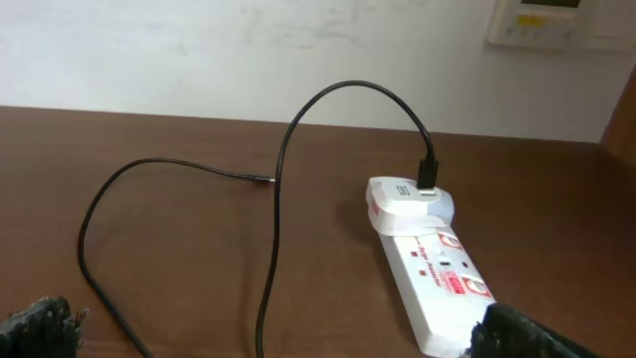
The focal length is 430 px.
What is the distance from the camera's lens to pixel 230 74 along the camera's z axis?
1.886ft

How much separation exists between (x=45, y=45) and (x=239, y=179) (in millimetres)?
324

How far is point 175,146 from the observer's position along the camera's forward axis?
0.518 m

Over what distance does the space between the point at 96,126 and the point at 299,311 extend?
390 millimetres

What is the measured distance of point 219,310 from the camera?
312mm

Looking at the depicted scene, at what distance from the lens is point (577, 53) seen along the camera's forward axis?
625mm

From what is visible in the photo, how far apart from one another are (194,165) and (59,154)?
15.8cm

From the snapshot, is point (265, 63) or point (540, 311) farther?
point (265, 63)

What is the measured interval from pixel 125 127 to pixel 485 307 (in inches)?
18.34

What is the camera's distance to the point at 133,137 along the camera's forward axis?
52.5 cm

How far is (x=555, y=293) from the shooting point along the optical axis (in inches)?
15.17

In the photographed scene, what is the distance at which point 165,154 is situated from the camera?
0.499 meters

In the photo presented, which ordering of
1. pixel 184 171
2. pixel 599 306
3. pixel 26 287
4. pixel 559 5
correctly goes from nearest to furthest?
pixel 26 287, pixel 599 306, pixel 184 171, pixel 559 5

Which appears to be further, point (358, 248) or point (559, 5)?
point (559, 5)

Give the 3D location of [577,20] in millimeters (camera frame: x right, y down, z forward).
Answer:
(346, -213, 592)

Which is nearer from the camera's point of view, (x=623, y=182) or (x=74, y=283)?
(x=74, y=283)

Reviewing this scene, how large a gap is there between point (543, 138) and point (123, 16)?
25.27 inches

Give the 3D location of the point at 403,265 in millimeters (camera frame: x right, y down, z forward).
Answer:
(67, 69, 349)

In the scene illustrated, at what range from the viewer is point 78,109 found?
570 millimetres

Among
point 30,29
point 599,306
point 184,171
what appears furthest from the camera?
point 30,29

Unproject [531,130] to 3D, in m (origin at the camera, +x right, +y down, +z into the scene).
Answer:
(0.327, -0.075, 0.682)

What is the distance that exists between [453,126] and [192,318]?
497 mm

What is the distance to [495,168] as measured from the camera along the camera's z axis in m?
0.582
